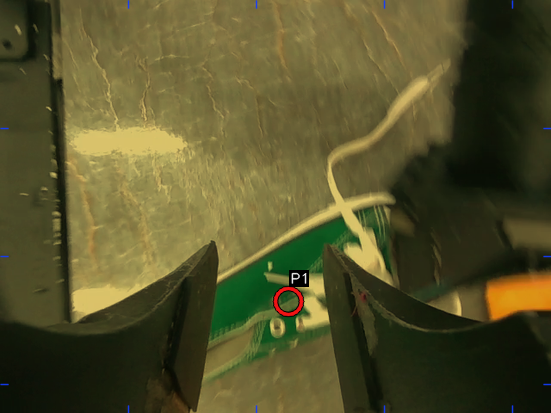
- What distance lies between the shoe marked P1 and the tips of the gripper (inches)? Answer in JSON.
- {"estimate_in": 3.3}
